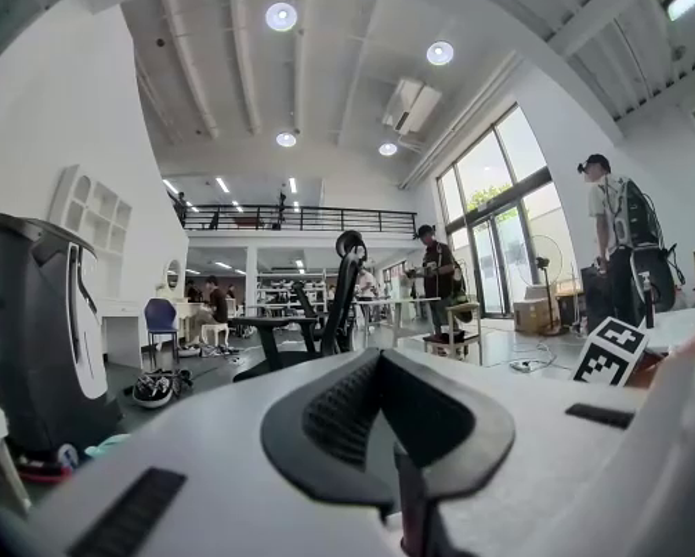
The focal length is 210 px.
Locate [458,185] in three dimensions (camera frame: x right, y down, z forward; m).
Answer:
(3.137, -2.631, 5.023)

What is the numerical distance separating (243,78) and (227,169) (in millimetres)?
2902

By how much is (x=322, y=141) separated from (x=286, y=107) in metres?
1.69

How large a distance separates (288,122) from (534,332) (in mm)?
7980

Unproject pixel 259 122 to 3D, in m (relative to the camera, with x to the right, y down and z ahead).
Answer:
(-2.881, -4.624, 5.167)

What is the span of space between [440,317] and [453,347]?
0.79 m

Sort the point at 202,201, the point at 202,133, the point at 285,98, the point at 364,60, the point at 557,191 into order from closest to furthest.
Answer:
the point at 557,191 → the point at 364,60 → the point at 285,98 → the point at 202,133 → the point at 202,201

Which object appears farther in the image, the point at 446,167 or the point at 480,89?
the point at 446,167

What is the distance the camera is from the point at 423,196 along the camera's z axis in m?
6.47

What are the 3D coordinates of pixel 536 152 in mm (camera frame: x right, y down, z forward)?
(3577, -2342, 2520)

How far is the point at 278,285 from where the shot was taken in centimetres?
632.8

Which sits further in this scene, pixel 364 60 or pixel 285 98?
pixel 285 98

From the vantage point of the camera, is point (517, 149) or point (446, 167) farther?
point (446, 167)

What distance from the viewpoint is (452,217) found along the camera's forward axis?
218.76 inches

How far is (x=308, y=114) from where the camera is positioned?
5.01 metres

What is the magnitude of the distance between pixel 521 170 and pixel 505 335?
3318mm

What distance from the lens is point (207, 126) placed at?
472.0 cm

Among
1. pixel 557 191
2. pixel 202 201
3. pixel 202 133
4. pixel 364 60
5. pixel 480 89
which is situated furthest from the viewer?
pixel 202 201

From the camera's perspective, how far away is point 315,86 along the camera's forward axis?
409.1cm

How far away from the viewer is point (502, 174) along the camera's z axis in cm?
350.8

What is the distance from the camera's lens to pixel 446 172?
550.2 cm

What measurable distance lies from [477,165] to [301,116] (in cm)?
513.6

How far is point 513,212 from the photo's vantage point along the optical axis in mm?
3422
